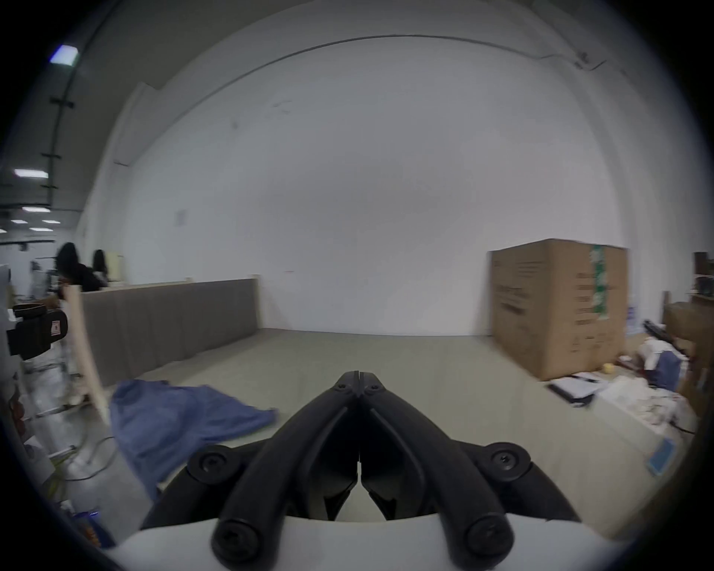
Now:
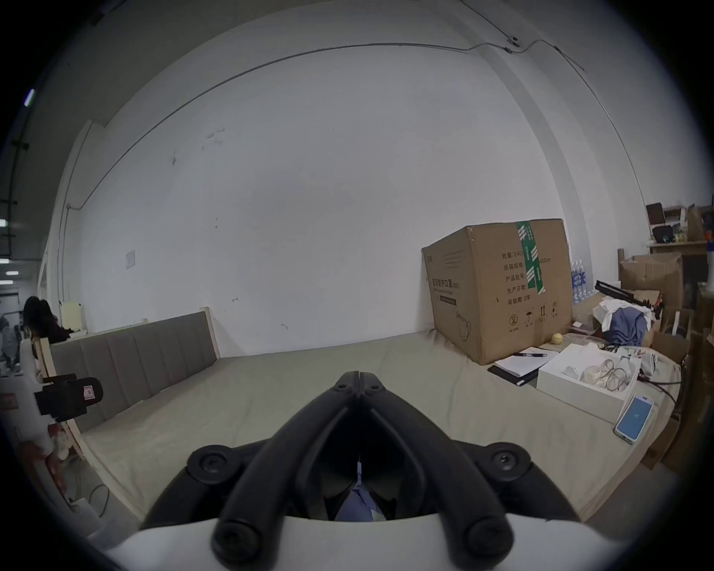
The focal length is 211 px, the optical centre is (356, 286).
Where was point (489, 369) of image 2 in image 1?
[546, 386]
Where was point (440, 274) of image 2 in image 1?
[509, 281]
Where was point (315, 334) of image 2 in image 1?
[368, 320]
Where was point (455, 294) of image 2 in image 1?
[523, 305]
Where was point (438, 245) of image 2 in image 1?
[511, 251]
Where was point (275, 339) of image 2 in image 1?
[325, 319]
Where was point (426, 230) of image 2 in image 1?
[496, 233]
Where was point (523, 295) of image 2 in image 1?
[586, 318]
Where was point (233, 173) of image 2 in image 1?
[302, 145]
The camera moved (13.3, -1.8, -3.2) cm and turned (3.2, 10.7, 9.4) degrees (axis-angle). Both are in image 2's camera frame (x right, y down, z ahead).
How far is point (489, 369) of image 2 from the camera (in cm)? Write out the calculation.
Same point in image 1: (546, 386)
Lens distortion: too large to triangulate
Depth by eye ≈ 59.4 cm
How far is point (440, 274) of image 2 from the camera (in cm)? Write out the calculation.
Same point in image 1: (509, 281)
Lens distortion: too large to triangulate
Depth by eye ≈ 99.3 cm
